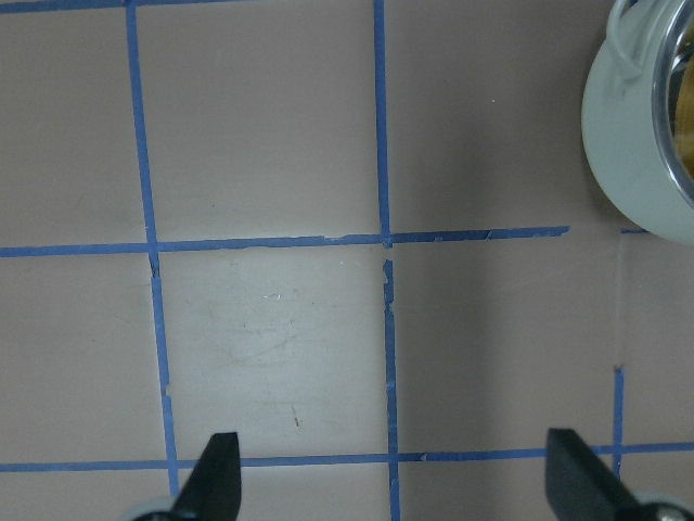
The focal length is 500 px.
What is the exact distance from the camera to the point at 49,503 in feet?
1.81

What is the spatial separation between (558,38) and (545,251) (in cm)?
20.4

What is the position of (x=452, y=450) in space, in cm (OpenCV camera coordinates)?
(11.0, 20.1, 53.7)

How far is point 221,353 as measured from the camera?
525 mm

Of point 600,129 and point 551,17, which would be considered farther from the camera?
point 551,17

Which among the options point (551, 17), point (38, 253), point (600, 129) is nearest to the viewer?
point (600, 129)

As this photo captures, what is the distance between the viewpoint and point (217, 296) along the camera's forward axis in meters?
0.52

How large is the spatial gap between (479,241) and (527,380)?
15.6cm

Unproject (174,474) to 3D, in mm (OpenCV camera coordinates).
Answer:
(-191, 230, 545)

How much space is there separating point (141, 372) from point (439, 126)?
39.7 centimetres

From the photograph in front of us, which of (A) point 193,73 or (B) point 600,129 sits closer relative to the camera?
(B) point 600,129

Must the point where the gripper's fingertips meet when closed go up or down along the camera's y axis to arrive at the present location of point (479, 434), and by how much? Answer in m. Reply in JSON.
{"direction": "down", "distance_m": 0.125}

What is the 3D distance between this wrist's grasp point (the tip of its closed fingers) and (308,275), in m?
0.36

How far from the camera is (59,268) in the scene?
51.4 cm

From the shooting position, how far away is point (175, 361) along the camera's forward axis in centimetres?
52.7

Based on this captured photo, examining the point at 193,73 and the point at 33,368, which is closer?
the point at 193,73

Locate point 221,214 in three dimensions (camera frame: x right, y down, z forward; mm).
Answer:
(-129, -48, 505)

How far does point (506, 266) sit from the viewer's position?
509 millimetres

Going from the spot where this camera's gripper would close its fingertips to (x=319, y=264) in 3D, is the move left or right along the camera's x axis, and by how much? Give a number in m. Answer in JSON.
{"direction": "left", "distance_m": 0.043}

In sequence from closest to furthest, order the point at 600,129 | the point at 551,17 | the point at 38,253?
the point at 600,129 → the point at 551,17 → the point at 38,253

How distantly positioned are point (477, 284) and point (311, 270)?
0.556 feet

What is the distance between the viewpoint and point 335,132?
49.3 cm

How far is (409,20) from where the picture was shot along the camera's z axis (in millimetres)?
477

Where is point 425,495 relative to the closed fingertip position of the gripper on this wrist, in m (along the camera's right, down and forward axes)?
(0.070, 0.195, 0.384)

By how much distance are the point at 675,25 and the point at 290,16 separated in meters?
0.32

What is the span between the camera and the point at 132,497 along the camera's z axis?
21.62 inches

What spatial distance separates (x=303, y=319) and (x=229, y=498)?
38.6 centimetres
